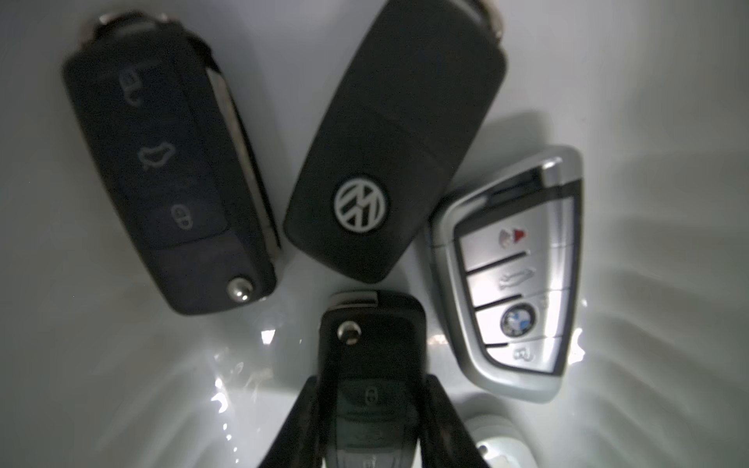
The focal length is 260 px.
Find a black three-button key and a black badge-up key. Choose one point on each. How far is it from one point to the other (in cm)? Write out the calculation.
Black three-button key: at (170, 162), depth ≈ 6.0 cm
Black badge-up key: at (389, 154), depth ≈ 6.1 cm
Gap across the image ≈ 5.0 cm
Depth gap = 6.1 − 6.0 = 0.1 cm
Total distance = √(gap across the image² + depth gap²) = √(5.0² + 0.1²) = 5.0 cm
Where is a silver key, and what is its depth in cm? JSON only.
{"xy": [510, 275], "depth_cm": 7.3}
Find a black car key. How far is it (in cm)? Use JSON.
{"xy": [370, 340], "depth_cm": 7.5}
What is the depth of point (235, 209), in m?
0.065
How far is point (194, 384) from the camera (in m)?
0.099
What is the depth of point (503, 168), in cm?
7.3
